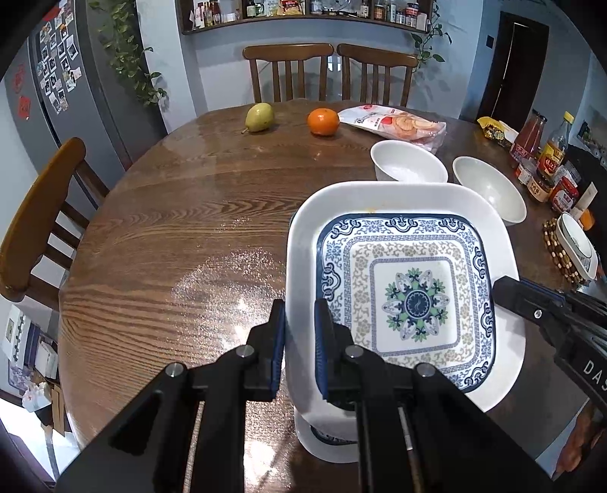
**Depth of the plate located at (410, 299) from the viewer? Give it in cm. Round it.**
Approximately 12 cm.

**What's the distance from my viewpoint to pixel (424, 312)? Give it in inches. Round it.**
Approximately 5 in.

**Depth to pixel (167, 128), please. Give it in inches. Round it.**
Approximately 44 in.

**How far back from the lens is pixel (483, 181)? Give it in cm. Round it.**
Approximately 30 cm.

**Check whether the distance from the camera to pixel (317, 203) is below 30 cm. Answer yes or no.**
Yes.

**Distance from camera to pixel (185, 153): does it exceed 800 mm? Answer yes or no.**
No.

